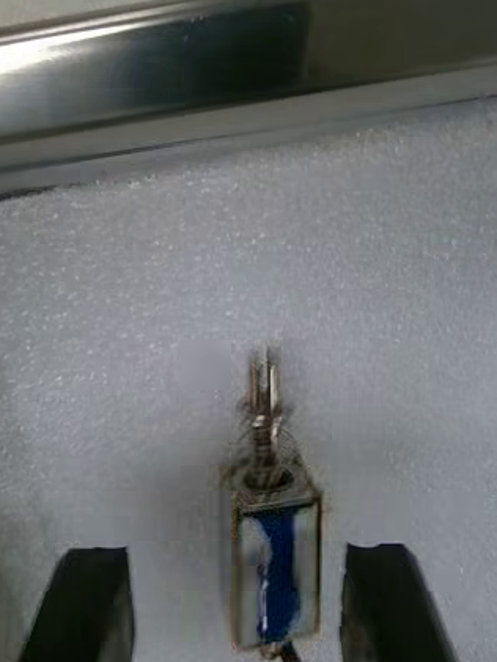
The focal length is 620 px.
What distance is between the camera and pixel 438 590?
0.136 metres

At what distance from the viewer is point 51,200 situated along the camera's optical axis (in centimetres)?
9.9

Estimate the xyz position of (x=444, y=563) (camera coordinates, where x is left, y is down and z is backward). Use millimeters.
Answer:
(-41, 48, -133)

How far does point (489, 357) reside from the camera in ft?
0.378

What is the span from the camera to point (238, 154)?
0.098 m

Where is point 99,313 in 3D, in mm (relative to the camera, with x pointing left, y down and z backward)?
(26, -3, -107)

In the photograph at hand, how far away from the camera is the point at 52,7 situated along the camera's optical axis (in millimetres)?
89

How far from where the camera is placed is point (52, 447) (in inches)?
4.59

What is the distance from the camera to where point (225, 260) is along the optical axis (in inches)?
4.12

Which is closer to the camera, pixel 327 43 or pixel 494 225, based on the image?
pixel 327 43

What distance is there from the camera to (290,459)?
11.5 cm

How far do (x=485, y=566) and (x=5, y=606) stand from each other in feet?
0.322

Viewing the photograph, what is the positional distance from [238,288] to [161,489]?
0.043 metres

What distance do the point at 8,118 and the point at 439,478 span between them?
10.1 centimetres

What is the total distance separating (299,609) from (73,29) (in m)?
0.100

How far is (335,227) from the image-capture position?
0.104 meters

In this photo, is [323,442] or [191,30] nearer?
[191,30]

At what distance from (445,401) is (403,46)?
0.232ft

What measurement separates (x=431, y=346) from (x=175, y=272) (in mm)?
48

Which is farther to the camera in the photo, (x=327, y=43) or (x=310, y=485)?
(x=310, y=485)

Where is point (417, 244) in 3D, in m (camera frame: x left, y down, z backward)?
(-0.029, -0.015, -0.106)
